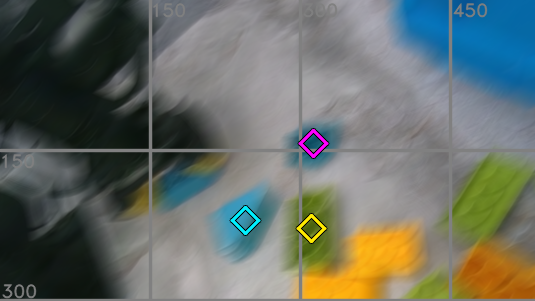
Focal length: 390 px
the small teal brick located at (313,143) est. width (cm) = 4.0
